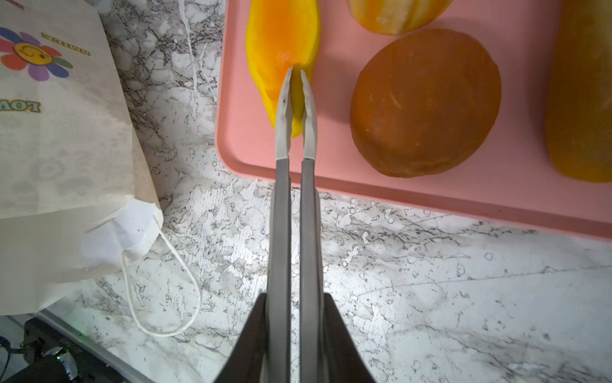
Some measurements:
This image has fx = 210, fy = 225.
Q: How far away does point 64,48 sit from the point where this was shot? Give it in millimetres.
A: 193
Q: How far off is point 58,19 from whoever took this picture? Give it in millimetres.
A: 206
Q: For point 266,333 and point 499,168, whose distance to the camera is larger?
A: point 499,168
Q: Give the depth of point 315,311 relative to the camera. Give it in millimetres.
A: 77
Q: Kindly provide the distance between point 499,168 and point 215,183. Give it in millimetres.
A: 252
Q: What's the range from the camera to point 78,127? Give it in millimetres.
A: 177
